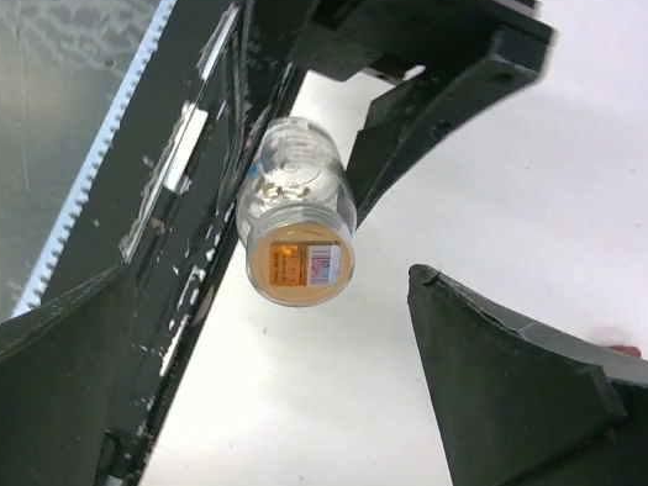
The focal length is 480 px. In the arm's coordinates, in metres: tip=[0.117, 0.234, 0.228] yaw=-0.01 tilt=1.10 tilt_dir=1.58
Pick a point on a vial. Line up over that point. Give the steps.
Vial: pixel (295, 205)
Going straight down, the gripper lands at: (274, 280)
Offset right in the image ≈ 0.008 m
Offset up in the image ≈ 0.027 m
Image right, in the arm's axes = (cos(yaw), sin(yaw)) = (cos(-0.01), sin(-0.01)) = (1.000, -0.010)
Image up, in the arm's axes = (-sin(yaw), cos(yaw)) = (0.010, 1.000)
Move = offset right × image right + offset up × image up = 0.008 × (1.000, -0.010) + 0.027 × (0.010, 1.000) = (0.008, 0.027) m
New position = tip + move = (0.117, 0.234) + (0.008, 0.027) = (0.125, 0.261) m
Distance to move = √(0.008² + 0.027²) = 0.028 m
Already lined up (within 0.02 m)? 0.028 ≥ 0.02, so no
